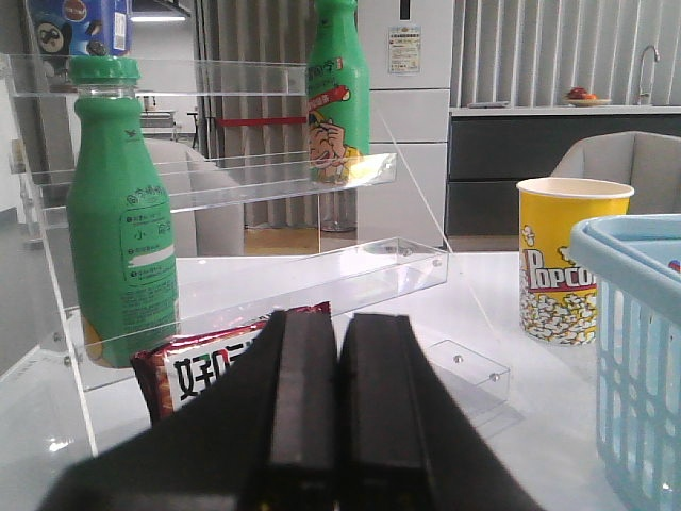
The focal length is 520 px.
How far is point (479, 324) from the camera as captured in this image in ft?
2.18

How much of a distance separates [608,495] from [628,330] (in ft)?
0.44

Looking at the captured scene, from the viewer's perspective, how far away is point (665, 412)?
30.8 cm

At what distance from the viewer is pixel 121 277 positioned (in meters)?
0.34

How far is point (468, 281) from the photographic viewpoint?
81.4 cm

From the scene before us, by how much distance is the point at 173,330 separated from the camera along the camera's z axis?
357mm

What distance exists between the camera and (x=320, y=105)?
50.5cm

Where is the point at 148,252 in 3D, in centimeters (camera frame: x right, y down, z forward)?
(-12.7, 1.4, 34.4)

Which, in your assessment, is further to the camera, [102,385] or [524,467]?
[524,467]

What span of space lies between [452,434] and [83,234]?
316 mm

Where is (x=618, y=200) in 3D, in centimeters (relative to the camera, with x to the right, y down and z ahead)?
(28.6, -3.2, 54.3)

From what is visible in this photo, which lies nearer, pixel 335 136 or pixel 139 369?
pixel 139 369

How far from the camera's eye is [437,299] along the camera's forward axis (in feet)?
2.44

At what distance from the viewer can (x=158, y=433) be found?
69 millimetres

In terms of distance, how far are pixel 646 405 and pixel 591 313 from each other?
0.28 meters

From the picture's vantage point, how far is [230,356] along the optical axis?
340mm

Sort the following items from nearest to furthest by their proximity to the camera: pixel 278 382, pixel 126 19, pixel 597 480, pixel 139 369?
pixel 278 382 → pixel 139 369 → pixel 597 480 → pixel 126 19

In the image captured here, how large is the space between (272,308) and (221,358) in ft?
0.21

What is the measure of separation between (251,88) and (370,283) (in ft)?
0.76

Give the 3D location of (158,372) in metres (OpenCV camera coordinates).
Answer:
(-0.111, 0.085, 0.317)

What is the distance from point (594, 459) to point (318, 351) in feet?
1.34

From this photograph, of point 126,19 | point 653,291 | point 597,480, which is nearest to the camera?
point 653,291
